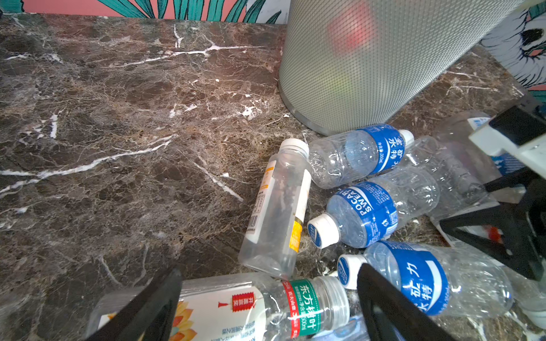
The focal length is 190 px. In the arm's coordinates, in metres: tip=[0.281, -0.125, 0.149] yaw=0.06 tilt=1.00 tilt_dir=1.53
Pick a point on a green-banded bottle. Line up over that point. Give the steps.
Green-banded bottle: at (301, 307)
Where the gripper would land: (251, 278)
Offset right in the picture ≈ 0.046 m
Offset up in the picture ≈ -0.022 m
Picture right, in the arm's axes = (cos(yaw), sin(yaw)) = (cos(0.06), sin(0.06)) = (0.998, 0.060)
Picture up, in the arm's axes = (-sin(yaw), cos(yaw)) = (-0.060, 0.998)
Move = offset right * picture right + offset up * picture up = 0.046 * (0.998, 0.060) + (-0.022) * (-0.060, 0.998) = (0.047, -0.019) m
Goal = tip + move = (0.281, -0.125) + (0.047, -0.019) = (0.328, -0.144) m
Distance to move = sqrt(0.047^2 + (-0.019)^2) = 0.051 m
Lined up before the move (within 0.02 m)? 0.051 >= 0.02, so no
